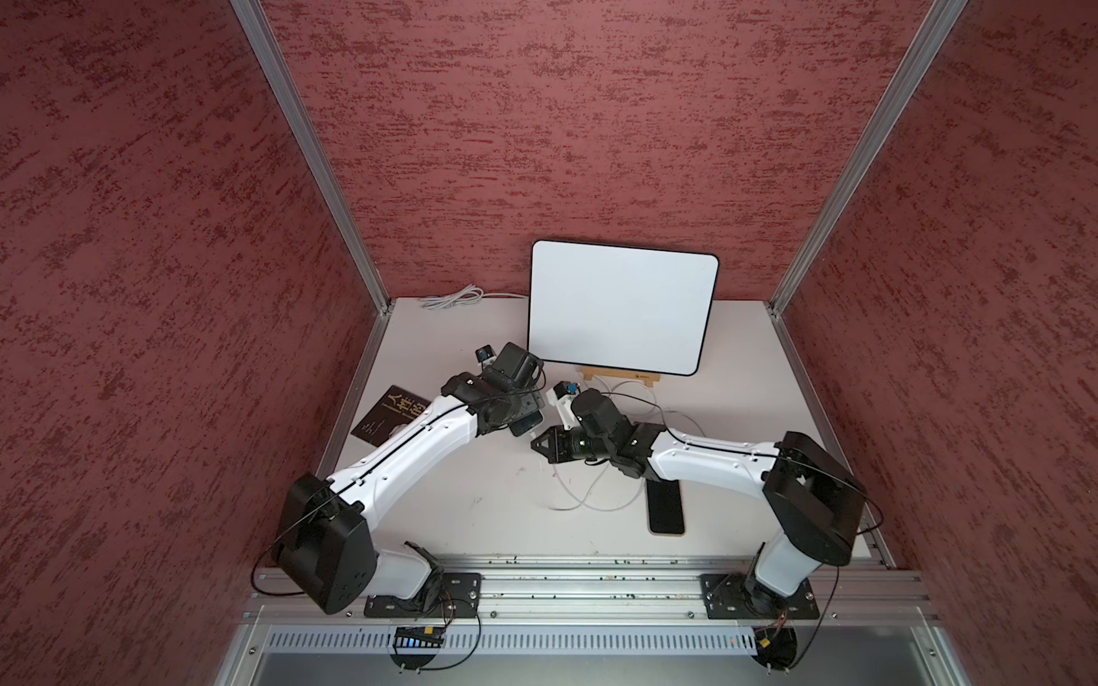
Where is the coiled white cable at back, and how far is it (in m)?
(431, 302), 1.193 m
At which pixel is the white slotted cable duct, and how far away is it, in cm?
(282, 639), 71.0 cm
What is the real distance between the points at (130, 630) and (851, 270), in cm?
141.7
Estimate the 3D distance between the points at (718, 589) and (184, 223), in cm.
105.2
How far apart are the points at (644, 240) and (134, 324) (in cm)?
98.8
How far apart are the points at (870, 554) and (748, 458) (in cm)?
54.9
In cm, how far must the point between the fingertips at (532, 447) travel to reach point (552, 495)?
13.3
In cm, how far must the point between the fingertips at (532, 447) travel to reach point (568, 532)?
18.7
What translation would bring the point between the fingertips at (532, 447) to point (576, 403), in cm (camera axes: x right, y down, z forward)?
8.3, -10.8, -13.5
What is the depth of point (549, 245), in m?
0.934
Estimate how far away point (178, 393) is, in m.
0.603
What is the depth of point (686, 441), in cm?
58.7
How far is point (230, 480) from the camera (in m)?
0.700
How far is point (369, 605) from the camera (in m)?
0.735
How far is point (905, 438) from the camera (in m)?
0.811
